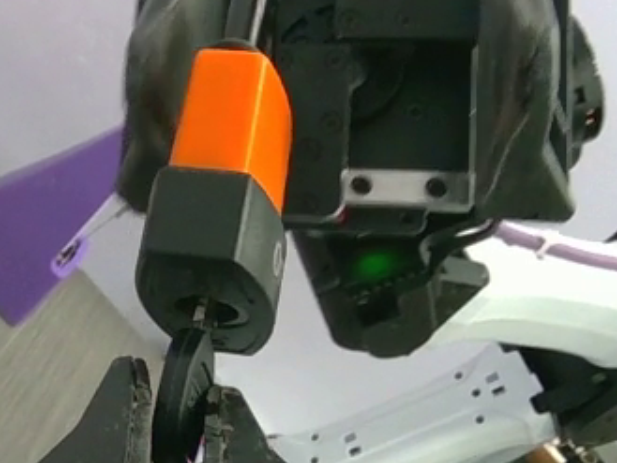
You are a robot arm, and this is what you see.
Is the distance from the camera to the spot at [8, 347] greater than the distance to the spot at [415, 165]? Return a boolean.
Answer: True
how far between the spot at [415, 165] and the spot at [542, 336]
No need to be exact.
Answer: I get 26 cm.
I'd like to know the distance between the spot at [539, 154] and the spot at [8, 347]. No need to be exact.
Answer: Straight line: 57 cm.
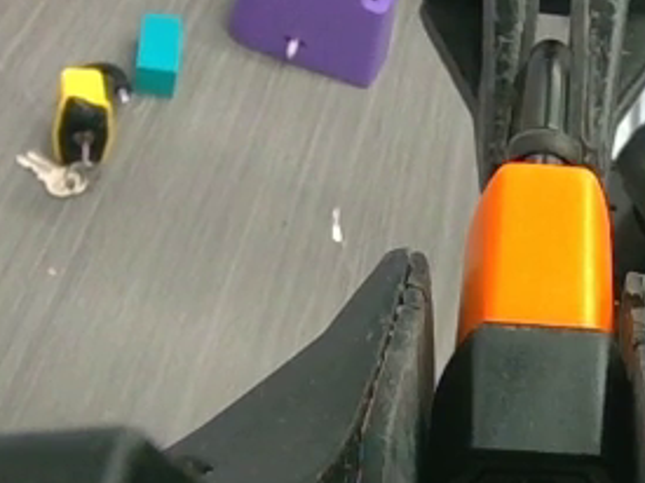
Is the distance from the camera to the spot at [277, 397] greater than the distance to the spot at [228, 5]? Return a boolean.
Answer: False
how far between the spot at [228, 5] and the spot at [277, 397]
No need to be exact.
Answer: I get 69 cm.
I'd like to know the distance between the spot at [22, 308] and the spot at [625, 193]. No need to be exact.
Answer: Straight line: 36 cm.
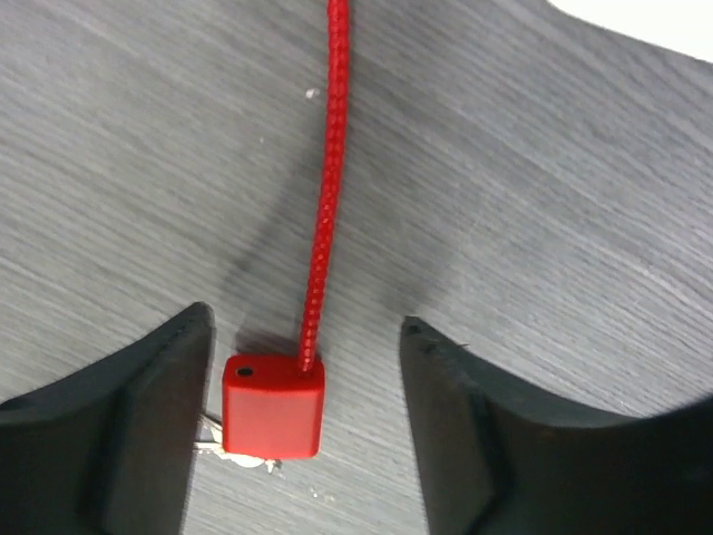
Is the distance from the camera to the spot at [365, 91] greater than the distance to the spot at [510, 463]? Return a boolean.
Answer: True
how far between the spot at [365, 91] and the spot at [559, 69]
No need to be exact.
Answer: I get 5 cm.
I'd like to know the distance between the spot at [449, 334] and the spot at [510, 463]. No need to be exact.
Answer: Straight line: 9 cm.
